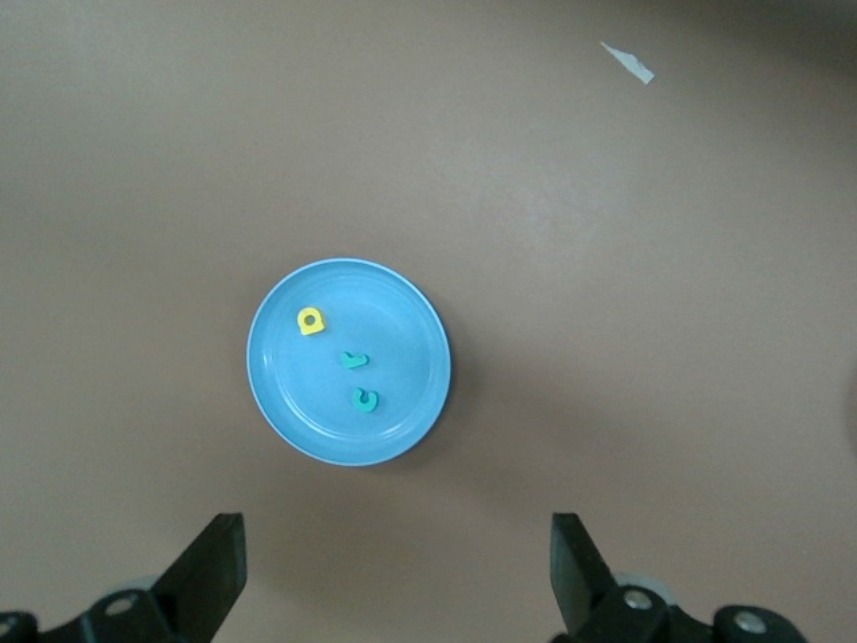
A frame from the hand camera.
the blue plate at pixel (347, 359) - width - 0.198 meters
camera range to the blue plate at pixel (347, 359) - 0.504 meters
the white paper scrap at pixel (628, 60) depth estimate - 0.445 meters
